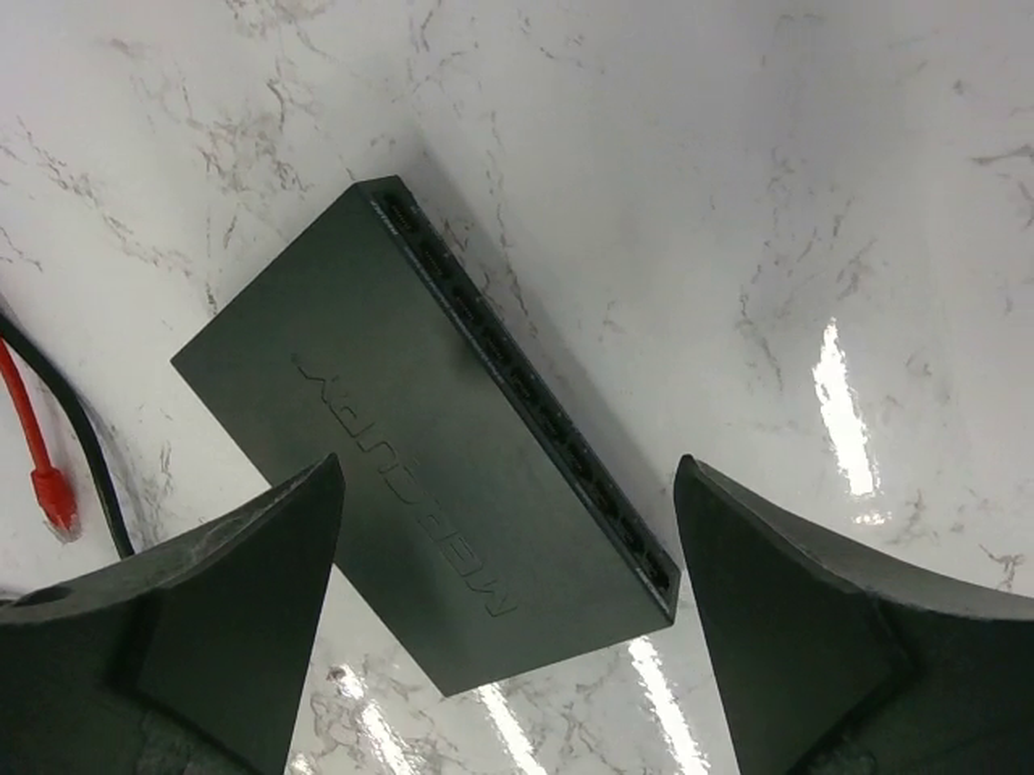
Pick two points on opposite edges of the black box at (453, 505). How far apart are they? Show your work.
Physical span ≈ 15.5 cm
Edge pixels: (278, 259), (563, 659)
Apparent span = √((563 - 278)² + (659 - 259)²) = 491 px
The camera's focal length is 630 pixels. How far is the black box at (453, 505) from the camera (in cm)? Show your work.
Distance from the camera = focal length × physical span / apparent span = 630 × 15.5 / 491 = 19.9 cm
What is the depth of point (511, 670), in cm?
21.9
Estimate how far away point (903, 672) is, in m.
0.063
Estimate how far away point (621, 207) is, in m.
0.172
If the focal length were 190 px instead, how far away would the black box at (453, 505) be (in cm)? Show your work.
Distance from the camera = focal length × physical span / apparent span = 190 × 15.5 / 491 = 6.0 cm
